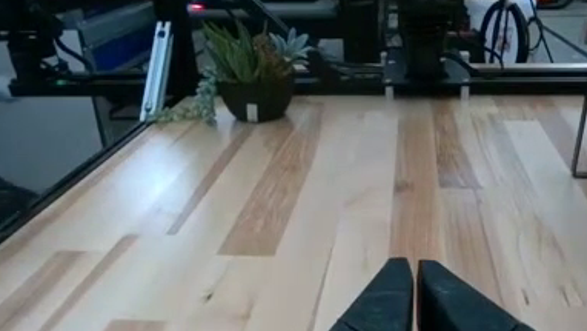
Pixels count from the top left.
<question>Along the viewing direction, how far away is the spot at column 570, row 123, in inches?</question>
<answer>Close to 21.8 in.</answer>
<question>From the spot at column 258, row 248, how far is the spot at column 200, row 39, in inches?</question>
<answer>Around 18.1 in, point to point.</answer>
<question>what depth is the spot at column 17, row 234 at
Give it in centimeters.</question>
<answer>The camera is 44.7 cm from the spot at column 17, row 234.</answer>
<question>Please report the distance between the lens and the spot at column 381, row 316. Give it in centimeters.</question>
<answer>7.4 cm or so.</answer>
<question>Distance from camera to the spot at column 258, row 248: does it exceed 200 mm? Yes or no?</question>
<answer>yes</answer>
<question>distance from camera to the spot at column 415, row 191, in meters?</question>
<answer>0.443 m.</answer>
